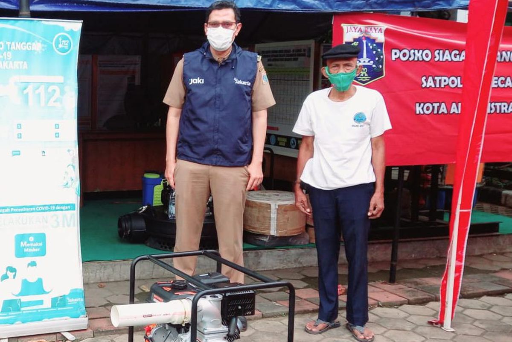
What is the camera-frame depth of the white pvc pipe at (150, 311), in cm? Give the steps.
Opposite edges: (109, 315), (191, 311)
True size across the view: about 34.0 cm
Size in the image = sqrt((191 - 109)^2 + (315 - 311)^2) = 82 px
Focal length: about 700 px
Depth = focal length * true size / size in the image = 700 * 34.0 / 82 = 290.2 cm
